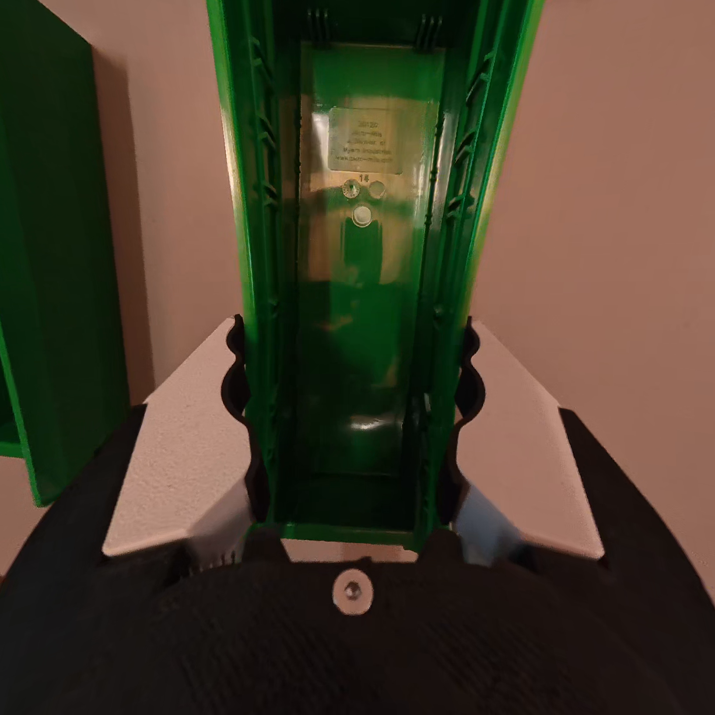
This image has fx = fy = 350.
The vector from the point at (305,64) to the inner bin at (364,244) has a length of 3.7 in.
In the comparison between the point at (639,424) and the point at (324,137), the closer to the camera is the point at (324,137).
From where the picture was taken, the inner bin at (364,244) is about 7.8 in away.
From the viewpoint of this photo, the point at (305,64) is 6.9 in away.
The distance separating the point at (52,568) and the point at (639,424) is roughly 14.1 in.
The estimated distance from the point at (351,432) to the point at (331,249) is 4.4 in.
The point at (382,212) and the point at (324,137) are 2.0 in apart.
